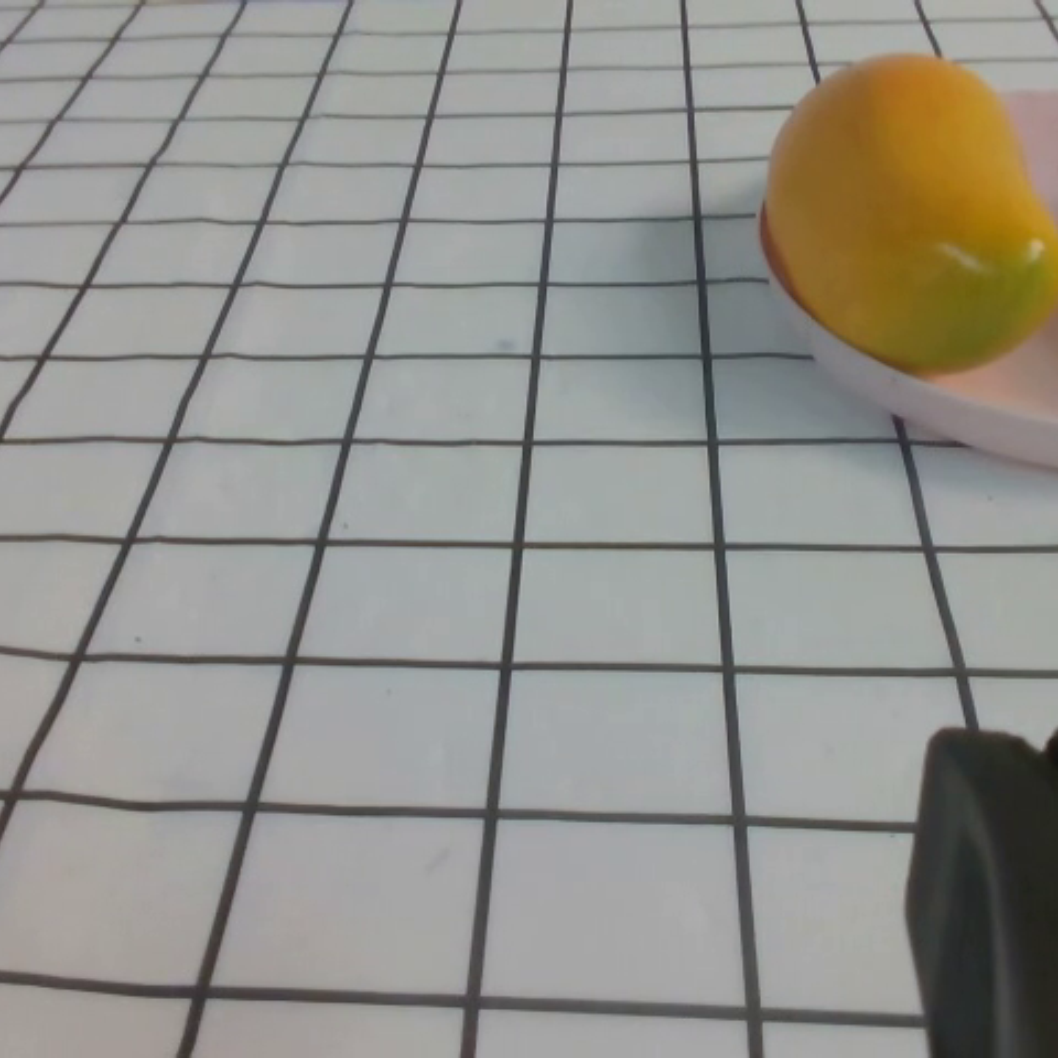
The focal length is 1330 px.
[request] To set a sponge in the same half of the image as the plump orange-yellow fruit @ 913,236, should the robot put it in the left or right half?
a. left
b. right
[reply] b
[request] Suppose the plump orange-yellow fruit @ 913,236 and a cup placed at the exact middle of the image trade positions. Which way does the plump orange-yellow fruit @ 913,236 travel, right or left?
a. right
b. left
[reply] b
